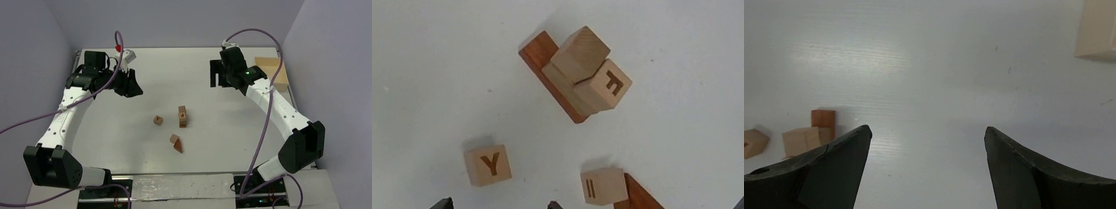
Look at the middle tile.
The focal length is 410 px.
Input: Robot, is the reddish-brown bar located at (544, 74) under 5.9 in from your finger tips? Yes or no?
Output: No
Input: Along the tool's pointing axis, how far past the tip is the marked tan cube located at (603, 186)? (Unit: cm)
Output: 14.3 cm
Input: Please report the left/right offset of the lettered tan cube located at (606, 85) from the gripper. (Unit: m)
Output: Right: 0.079 m
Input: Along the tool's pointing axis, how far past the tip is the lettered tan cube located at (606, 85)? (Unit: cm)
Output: 17.6 cm
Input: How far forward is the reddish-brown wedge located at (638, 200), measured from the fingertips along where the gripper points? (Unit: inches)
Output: 5.5 in
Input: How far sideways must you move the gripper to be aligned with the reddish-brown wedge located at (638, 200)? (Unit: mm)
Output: Right: 123 mm
